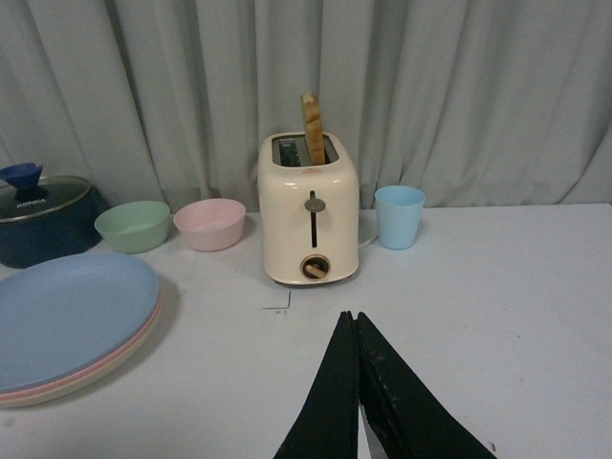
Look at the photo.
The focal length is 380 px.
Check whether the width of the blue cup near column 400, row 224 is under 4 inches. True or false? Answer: true
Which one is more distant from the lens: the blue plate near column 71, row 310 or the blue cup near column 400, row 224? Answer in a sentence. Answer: For the blue plate near column 71, row 310 versus the blue cup near column 400, row 224, the deeper object is the blue cup.
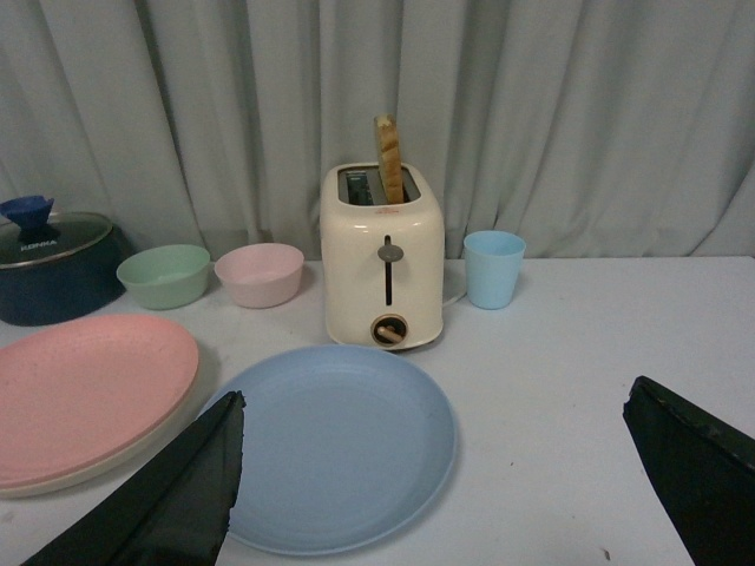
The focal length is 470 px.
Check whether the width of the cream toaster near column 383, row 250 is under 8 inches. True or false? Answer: true
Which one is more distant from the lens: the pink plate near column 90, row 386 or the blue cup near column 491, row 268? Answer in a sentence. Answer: For the pink plate near column 90, row 386 versus the blue cup near column 491, row 268, the deeper object is the blue cup.
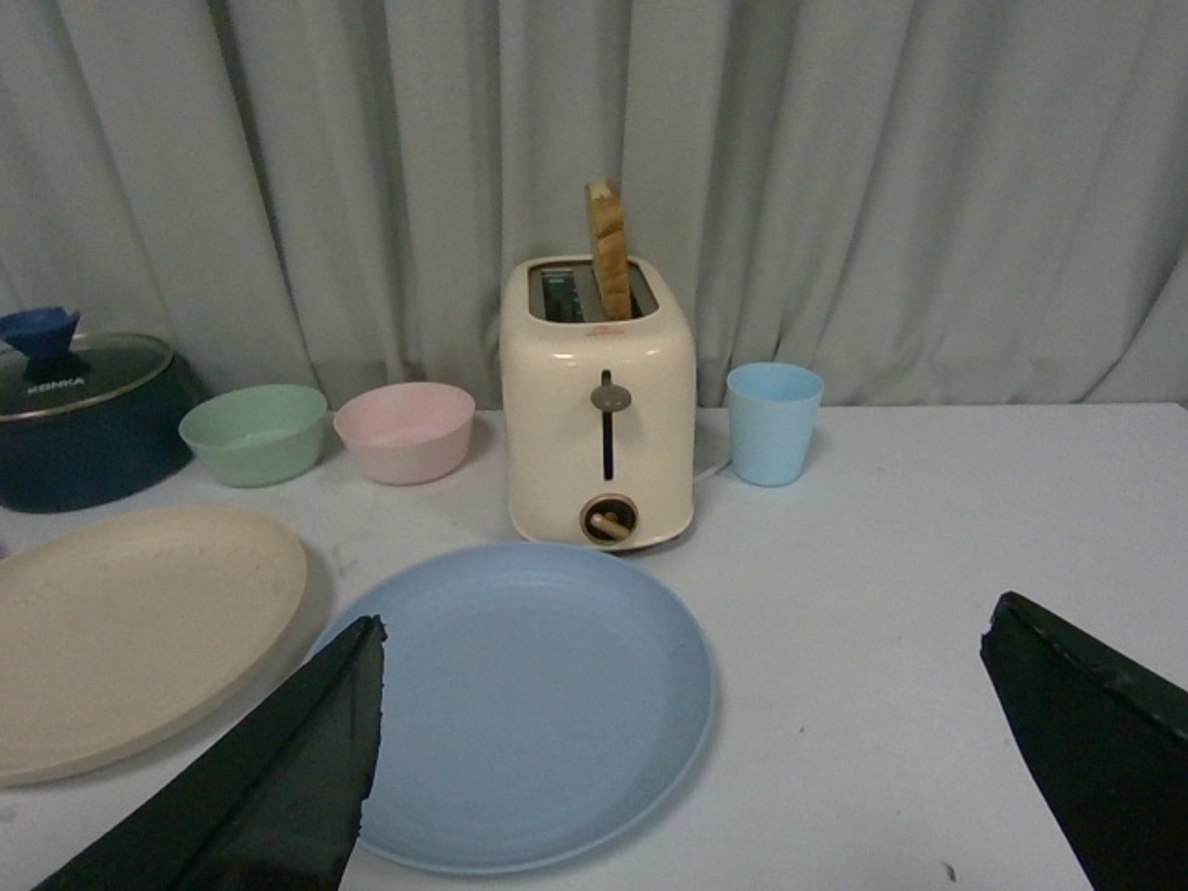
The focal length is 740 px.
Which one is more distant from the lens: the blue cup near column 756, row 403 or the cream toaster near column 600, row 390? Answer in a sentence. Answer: For the blue cup near column 756, row 403 versus the cream toaster near column 600, row 390, the deeper object is the blue cup.
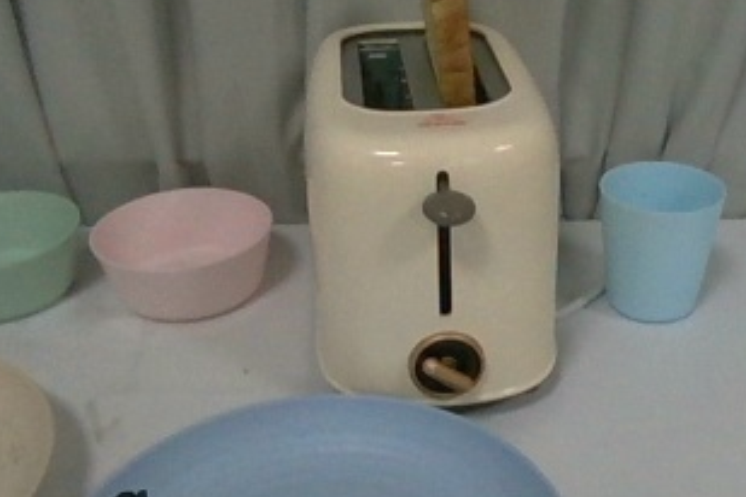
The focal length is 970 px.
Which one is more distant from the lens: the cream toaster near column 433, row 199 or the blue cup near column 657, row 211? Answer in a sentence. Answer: For the cream toaster near column 433, row 199 versus the blue cup near column 657, row 211, the deeper object is the blue cup.
